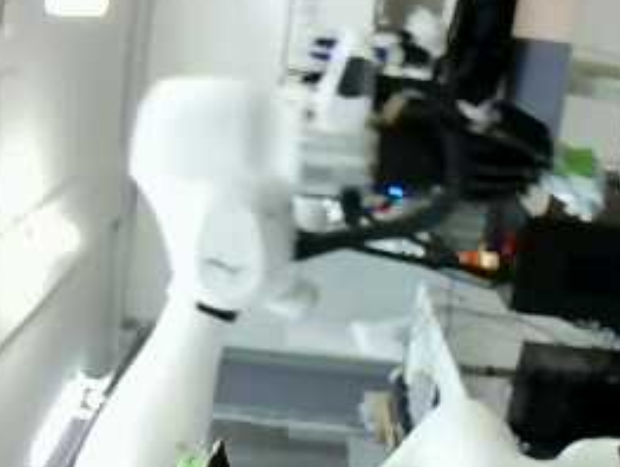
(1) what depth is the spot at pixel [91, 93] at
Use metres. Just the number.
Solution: 4.53
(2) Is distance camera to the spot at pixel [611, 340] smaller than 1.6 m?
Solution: no
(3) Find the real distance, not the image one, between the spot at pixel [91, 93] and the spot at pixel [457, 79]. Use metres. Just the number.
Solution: 2.75
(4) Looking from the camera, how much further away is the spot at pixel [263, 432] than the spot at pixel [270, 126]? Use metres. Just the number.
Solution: 4.47
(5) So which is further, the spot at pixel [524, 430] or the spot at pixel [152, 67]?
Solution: spot at pixel [152, 67]
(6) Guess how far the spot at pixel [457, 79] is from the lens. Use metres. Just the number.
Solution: 2.31
